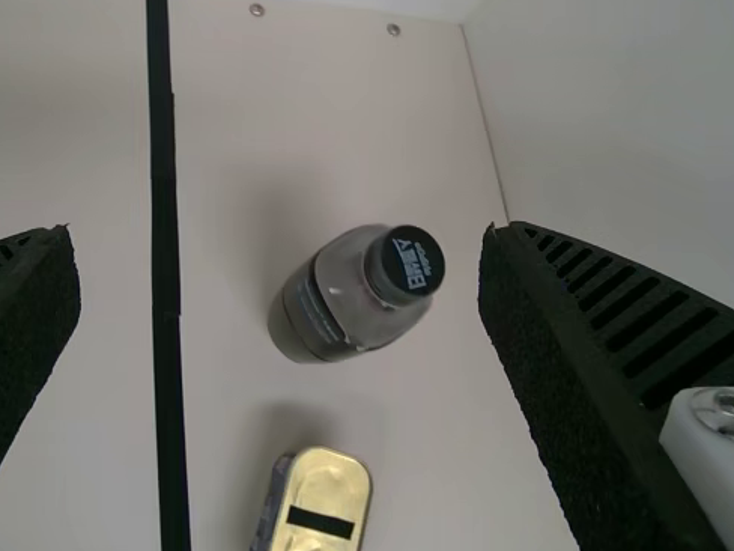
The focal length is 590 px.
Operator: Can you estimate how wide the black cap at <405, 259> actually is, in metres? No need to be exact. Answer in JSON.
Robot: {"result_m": 0.04}
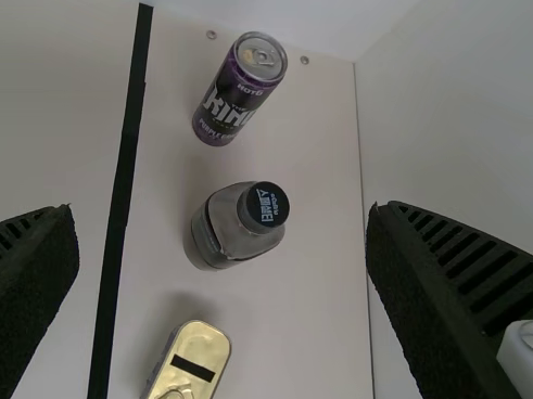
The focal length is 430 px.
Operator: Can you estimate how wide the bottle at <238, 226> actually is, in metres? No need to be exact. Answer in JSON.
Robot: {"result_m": 0.06}
